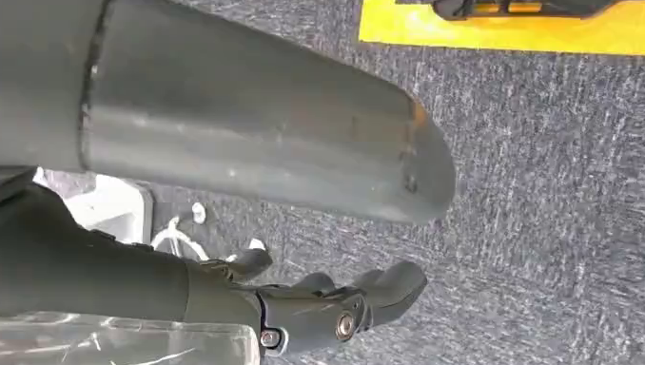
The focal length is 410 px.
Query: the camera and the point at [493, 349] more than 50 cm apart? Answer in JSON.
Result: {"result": true}
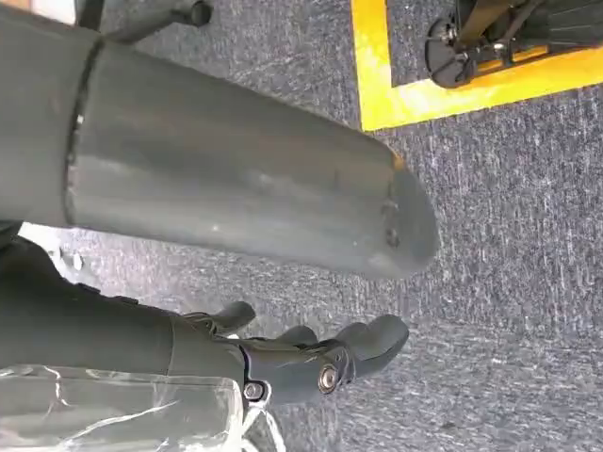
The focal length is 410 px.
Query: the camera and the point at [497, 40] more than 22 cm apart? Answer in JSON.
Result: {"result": true}
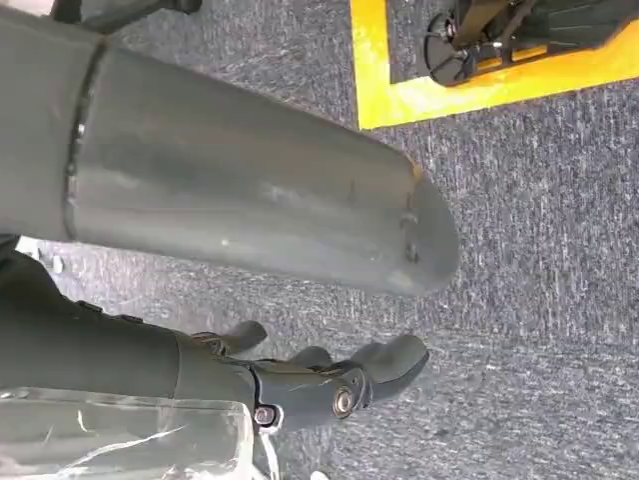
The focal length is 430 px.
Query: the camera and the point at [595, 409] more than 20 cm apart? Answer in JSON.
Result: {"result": true}
